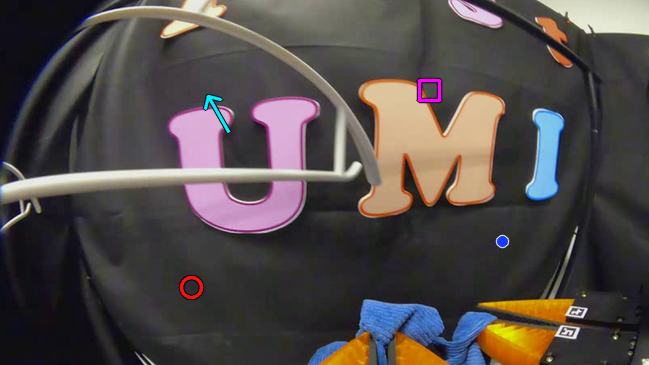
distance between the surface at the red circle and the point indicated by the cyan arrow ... 46.7 cm
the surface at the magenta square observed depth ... 45.5 cm
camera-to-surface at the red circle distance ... 50.7 cm
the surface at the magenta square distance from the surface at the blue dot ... 43.4 cm
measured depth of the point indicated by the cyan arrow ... 46.1 cm
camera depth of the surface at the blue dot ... 49.8 cm
